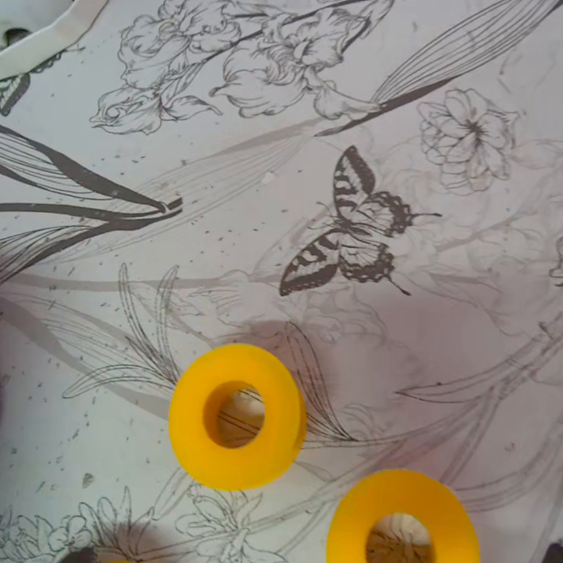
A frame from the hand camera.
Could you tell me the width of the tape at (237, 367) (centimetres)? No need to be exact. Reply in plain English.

Roughly 6 cm.

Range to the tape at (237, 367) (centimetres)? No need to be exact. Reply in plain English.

Depth: 20 cm.

